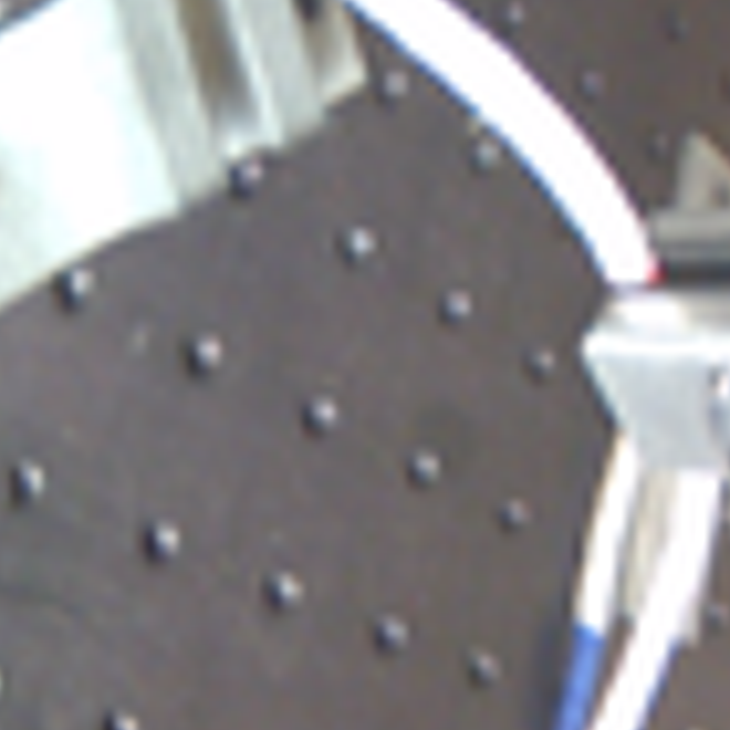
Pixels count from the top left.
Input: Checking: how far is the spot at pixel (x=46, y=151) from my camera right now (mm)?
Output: Around 168 mm
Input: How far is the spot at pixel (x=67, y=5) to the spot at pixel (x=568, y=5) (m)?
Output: Around 0.124 m
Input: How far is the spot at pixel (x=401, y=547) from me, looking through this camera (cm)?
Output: Around 21.6 cm
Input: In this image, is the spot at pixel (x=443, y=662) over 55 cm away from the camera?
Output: No
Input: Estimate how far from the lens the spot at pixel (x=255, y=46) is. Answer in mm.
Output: Around 166 mm
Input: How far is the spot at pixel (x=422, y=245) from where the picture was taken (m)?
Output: Around 0.221 m
